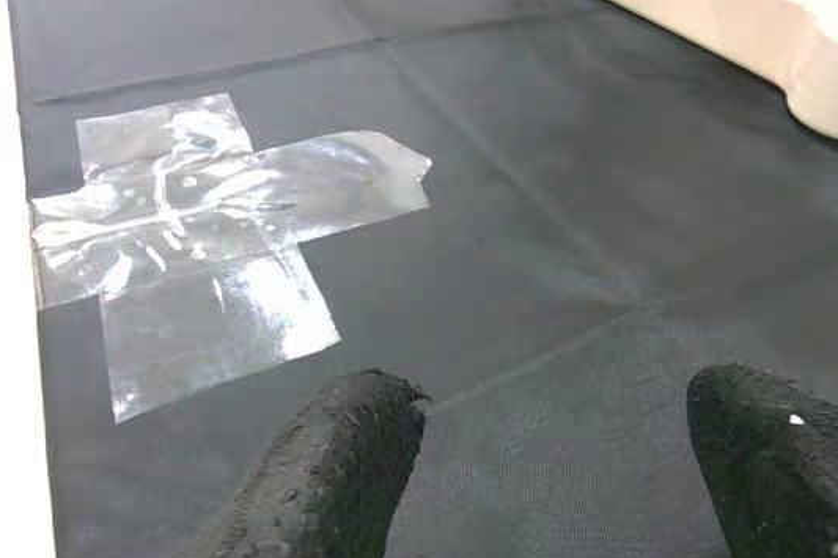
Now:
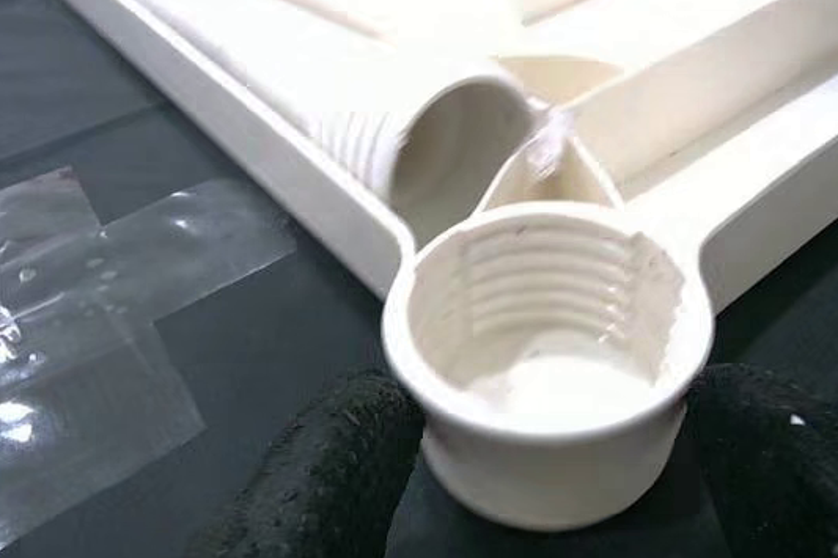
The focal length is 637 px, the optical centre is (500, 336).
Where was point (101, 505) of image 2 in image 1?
[248, 385]
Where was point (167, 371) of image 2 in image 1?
[309, 287]
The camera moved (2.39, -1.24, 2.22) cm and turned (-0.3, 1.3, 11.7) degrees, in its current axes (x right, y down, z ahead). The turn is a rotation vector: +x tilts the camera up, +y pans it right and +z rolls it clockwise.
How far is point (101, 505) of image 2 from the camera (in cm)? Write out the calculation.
Match in image 1: (248, 385)
Lens distortion: small
Without the rotation = (248, 385) rotated by (0.3, -1.3, -11.7) degrees = (246, 434)
Shift in x = 246 - 101 = 145 px
Pixels from centre = 246 - 500 = -254 px
Depth = (focal length * move right - pixels from centre * move ahead) / shift = (637 * 2.39 - (-254) * 2.22) / 145 = (1522.43 - (-563.88)) / 145 = 2086.31 / 145 = 14.4 cm
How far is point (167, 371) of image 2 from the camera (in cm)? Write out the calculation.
Match in image 1: (309, 287)
Lens distortion: small
Without the rotation = (309, 287) rotated by (0.3, -1.3, -11.7) degrees = (287, 325)
Shift in x = 287 - 167 = 120 px
Pixels from centre = 287 - 500 = -213 px
Depth = (focal length * move right - pixels from centre * move ahead) / shift = (637 * 2.39 - (-213) * 2.22) / 120 = (1522.43 - (-472.86)) / 120 = 1995.29 / 120 = 16.6 cm
